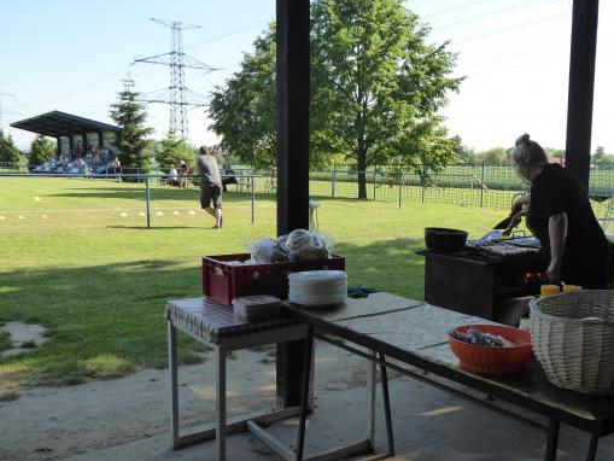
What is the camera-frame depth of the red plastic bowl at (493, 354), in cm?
178.6
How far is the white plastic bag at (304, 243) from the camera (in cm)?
313.9
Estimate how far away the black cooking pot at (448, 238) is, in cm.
414.8
